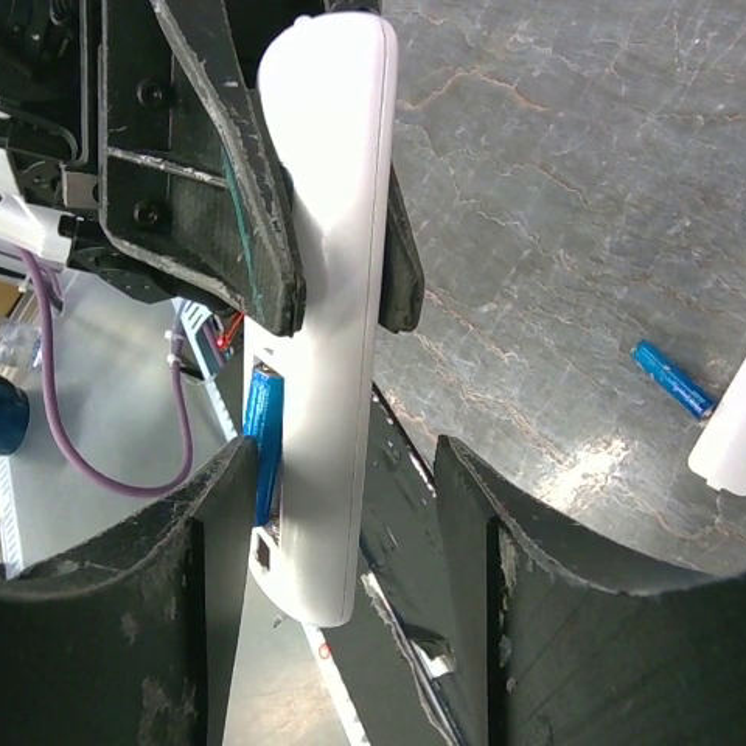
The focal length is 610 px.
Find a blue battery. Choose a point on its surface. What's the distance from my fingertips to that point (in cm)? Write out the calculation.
Where the fingertips would meet: pixel (343, 448), depth ≈ 14.9 cm
Blue battery: pixel (675, 381), depth ≈ 26.4 cm
Ahead = object depth − fingertip depth = 26.4 − 14.9 = 11.5 cm
Right of the fingertips ≈ 14.3 cm
Down from the fingertips ≈ -1.5 cm
Straight-line distance = √(ahead² + right² + down²) = √(11.5² + 14.3² + (-1.5)²) = 18.4 cm
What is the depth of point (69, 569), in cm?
7.3
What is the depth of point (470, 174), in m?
0.372
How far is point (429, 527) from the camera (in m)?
0.339
